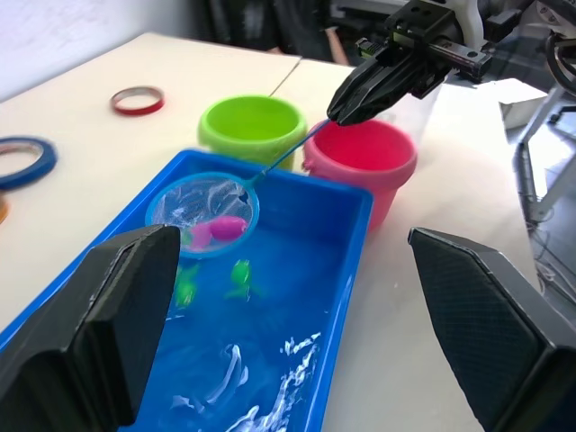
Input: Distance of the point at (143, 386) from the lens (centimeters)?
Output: 7.0 cm
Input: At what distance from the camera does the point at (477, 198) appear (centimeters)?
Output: 41.2 cm
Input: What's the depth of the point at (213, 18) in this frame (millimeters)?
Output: 938 mm
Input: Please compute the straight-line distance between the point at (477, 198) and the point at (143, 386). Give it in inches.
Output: 16.9 in
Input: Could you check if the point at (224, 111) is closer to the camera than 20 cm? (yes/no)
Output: No
